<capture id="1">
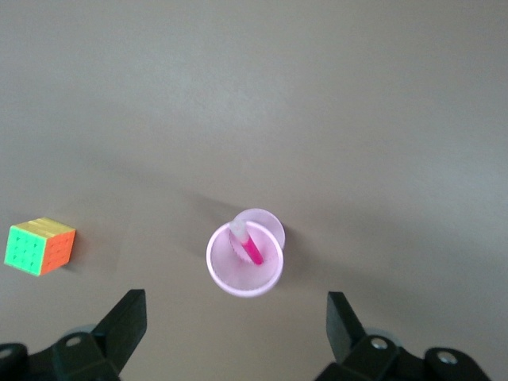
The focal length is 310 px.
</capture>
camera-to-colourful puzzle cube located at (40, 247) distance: 440 mm.
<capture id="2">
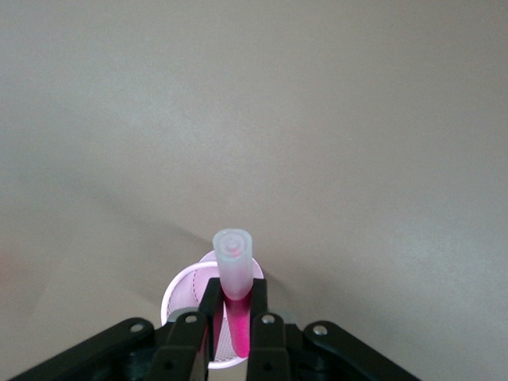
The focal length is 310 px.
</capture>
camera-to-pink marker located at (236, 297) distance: 145 mm.
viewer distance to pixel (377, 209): 348 mm.
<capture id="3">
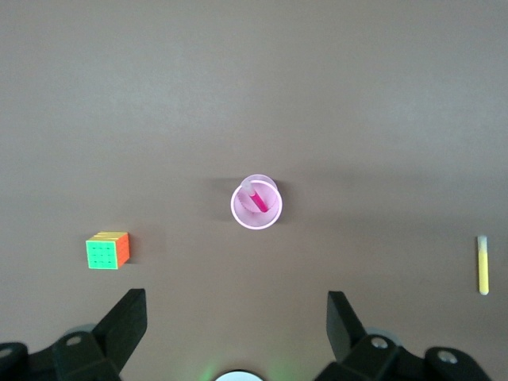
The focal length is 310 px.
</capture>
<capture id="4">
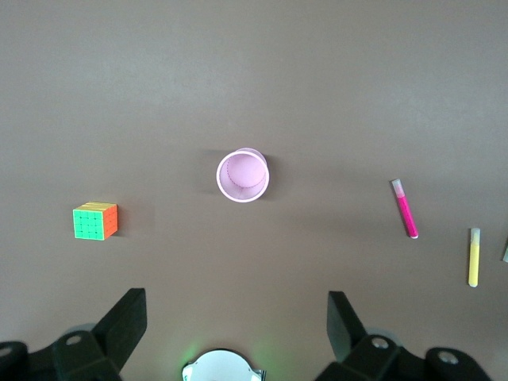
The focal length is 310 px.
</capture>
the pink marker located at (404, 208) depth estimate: 619 mm.
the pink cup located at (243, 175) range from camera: 617 mm.
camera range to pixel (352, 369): 85 mm.
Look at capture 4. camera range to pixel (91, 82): 596 mm.
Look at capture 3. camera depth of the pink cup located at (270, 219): 562 mm.
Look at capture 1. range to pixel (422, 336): 427 mm.
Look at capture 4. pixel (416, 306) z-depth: 675 mm.
